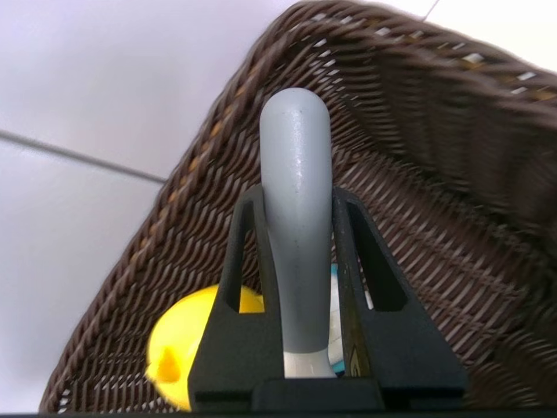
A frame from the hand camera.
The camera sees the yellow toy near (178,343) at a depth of 13.8 cm.
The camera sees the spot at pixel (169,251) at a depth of 20.4 cm.
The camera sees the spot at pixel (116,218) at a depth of 18.9 cm.
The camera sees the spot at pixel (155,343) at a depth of 14.4 cm.
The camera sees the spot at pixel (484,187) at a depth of 17.7 cm.
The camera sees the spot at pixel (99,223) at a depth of 18.4 cm.
